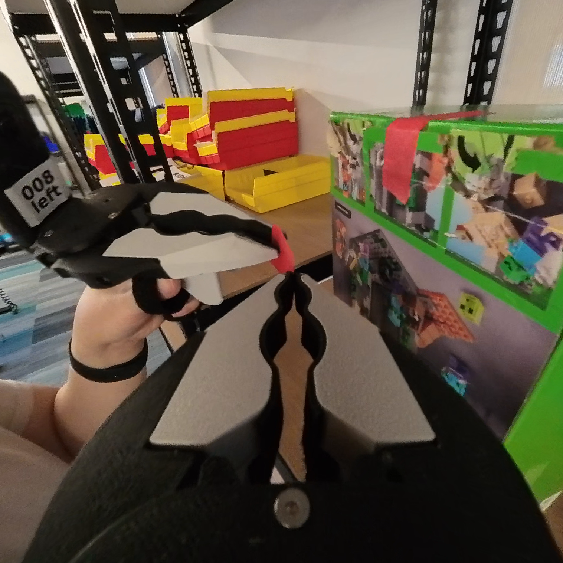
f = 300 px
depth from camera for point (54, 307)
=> 306.1 centimetres
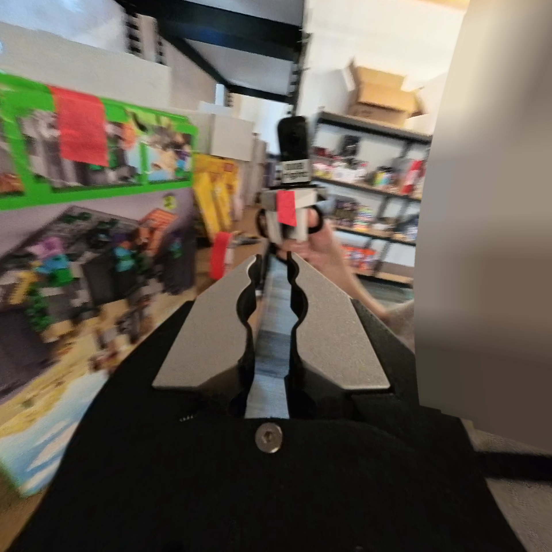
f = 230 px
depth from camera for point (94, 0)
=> 68.1 centimetres
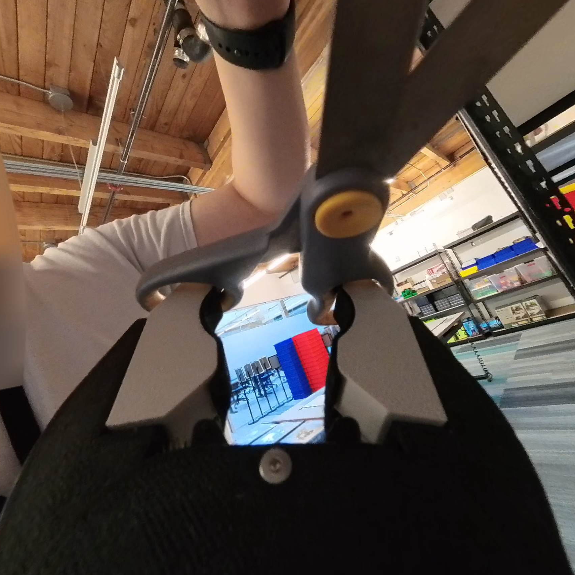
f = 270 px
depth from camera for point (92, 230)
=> 32.5 centimetres
